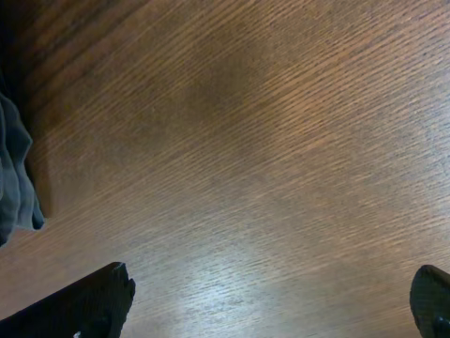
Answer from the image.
| end effector tip to the grey cloth at (6,201) distance | 22.8 centimetres |
